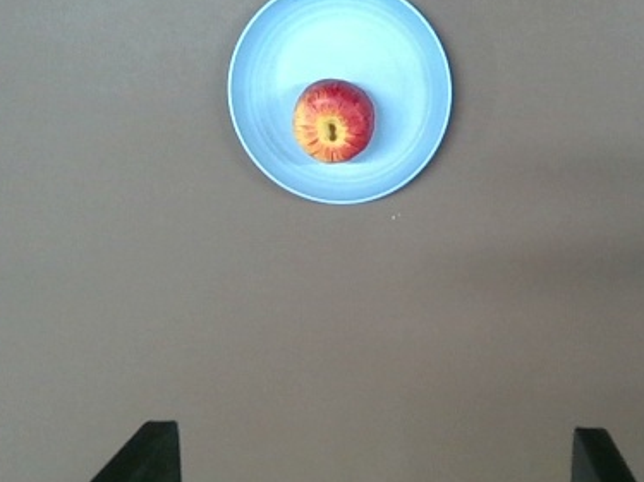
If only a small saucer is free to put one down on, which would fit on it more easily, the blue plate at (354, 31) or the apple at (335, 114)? the apple
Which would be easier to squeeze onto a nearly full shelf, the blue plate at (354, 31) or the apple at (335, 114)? the apple
